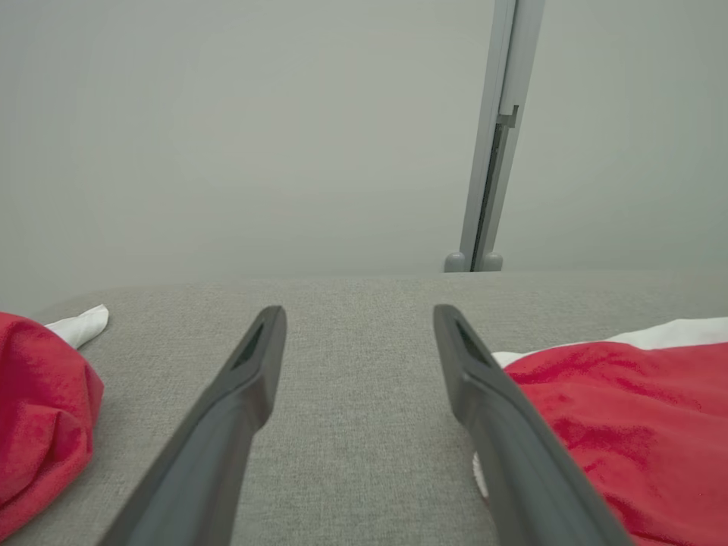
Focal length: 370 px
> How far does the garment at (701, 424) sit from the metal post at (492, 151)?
565mm.
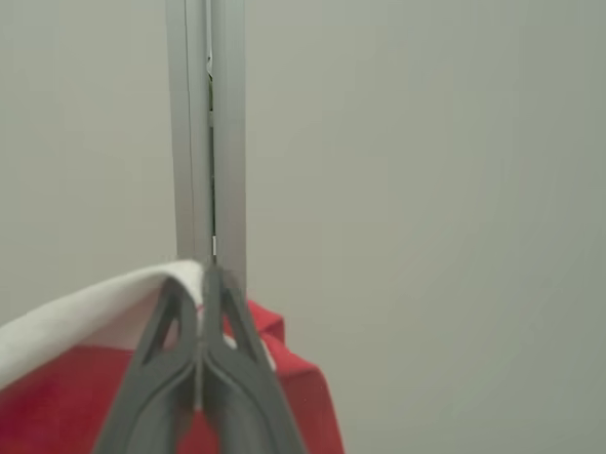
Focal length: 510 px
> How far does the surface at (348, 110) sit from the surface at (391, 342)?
223mm.
